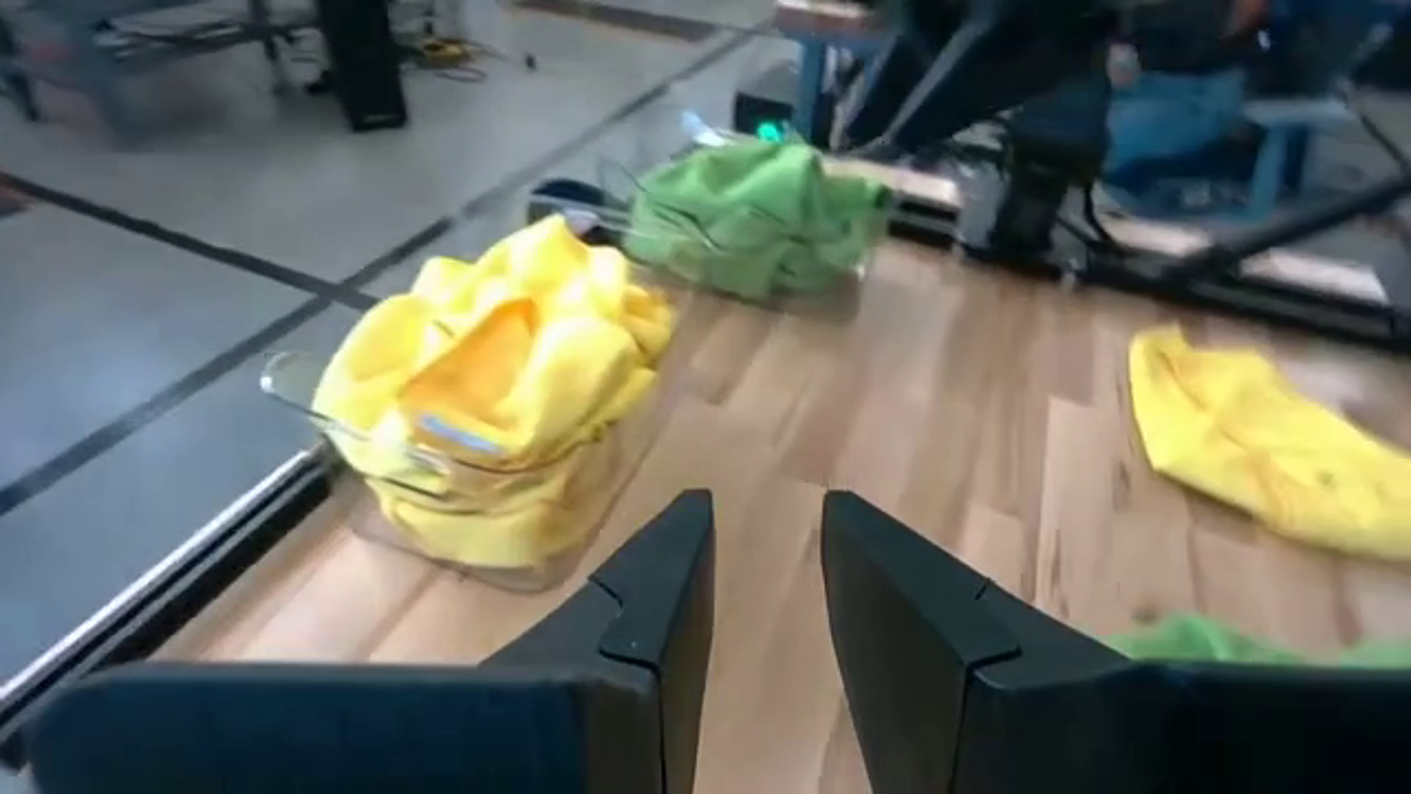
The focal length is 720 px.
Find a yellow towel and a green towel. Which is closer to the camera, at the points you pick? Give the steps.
Yellow towel: at (508, 353), depth ≈ 36.8 cm
Green towel: at (761, 228), depth ≈ 59.0 cm
Depths: 36.8 < 59.0
Closer to the camera: yellow towel
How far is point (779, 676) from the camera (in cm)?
36.6
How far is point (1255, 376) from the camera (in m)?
0.563
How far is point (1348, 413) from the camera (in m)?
0.565
